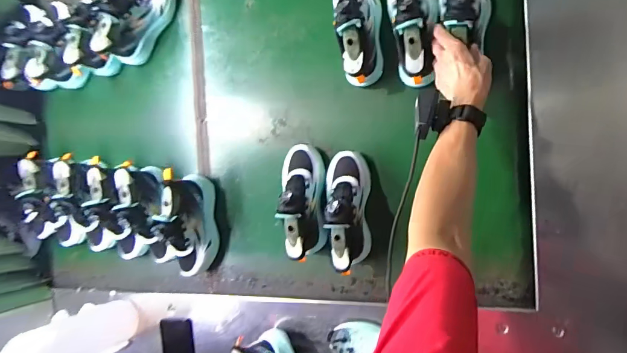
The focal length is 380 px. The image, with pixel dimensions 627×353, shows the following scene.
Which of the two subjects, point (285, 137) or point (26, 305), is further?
point (26, 305)

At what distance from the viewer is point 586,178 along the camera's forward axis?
21.74 inches

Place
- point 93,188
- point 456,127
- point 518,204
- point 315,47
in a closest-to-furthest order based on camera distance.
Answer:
point 456,127
point 518,204
point 315,47
point 93,188

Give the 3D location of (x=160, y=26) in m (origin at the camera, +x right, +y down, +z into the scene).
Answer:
(-0.338, -0.336, 0.897)

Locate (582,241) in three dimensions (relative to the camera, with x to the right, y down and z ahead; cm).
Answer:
(43.2, 10.3, 55.5)

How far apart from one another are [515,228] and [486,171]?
11.5cm

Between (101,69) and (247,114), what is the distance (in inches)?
15.22

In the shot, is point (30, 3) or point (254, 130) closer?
point (254, 130)

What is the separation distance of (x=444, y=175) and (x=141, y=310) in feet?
2.65

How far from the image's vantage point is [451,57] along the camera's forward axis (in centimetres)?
57.7

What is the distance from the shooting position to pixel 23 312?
107.1cm

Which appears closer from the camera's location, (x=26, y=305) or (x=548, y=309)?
(x=548, y=309)

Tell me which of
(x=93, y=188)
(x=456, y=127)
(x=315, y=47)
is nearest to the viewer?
(x=456, y=127)

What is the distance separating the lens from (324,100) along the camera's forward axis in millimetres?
783

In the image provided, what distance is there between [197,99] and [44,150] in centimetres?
47.7

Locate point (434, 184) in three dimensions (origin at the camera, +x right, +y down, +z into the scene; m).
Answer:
(0.140, 0.009, 0.417)

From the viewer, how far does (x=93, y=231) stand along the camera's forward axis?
3.142 feet

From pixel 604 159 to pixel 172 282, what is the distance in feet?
2.94

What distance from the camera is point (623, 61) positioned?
51.9 cm

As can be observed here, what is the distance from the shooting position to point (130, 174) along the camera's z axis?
2.836 feet

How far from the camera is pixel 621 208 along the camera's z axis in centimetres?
52.3

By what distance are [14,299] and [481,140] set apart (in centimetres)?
120.5

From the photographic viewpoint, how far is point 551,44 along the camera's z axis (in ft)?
1.88
